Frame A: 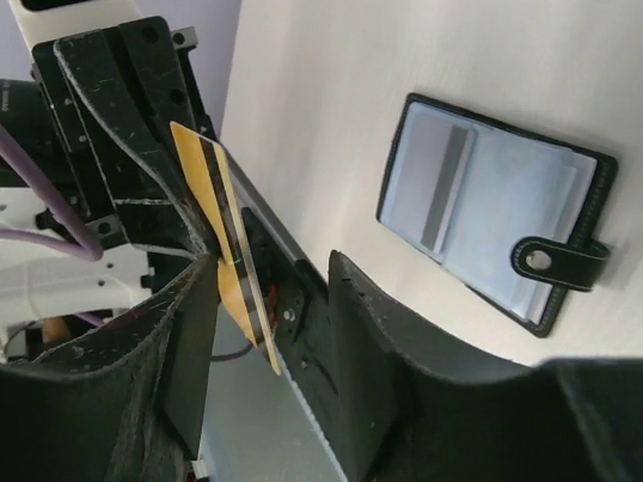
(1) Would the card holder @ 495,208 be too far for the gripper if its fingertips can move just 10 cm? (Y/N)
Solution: Y
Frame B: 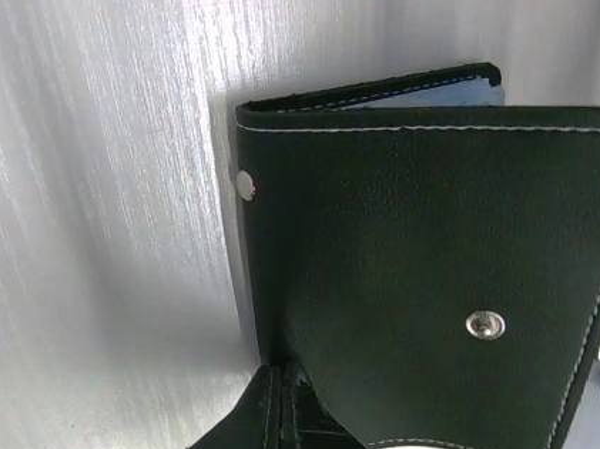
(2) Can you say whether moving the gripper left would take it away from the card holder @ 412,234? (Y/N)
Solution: Y
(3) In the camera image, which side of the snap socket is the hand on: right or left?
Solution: left
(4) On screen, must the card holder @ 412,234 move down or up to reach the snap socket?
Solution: down
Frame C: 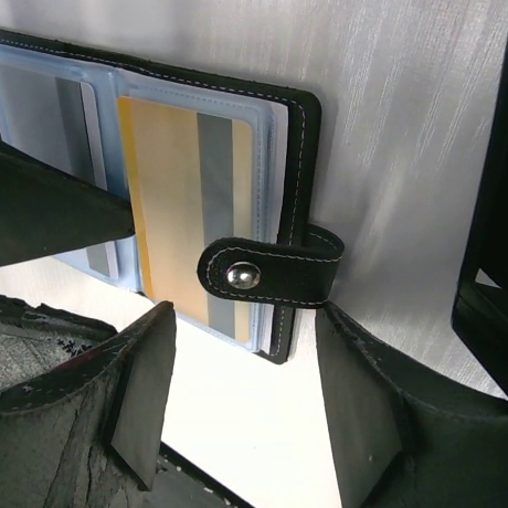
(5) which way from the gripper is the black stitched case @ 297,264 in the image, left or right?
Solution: right
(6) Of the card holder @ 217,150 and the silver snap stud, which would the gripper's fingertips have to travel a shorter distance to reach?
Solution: silver snap stud
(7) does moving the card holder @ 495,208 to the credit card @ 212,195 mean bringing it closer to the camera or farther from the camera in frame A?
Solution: closer
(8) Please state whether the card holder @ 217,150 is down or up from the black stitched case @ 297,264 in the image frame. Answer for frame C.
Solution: up
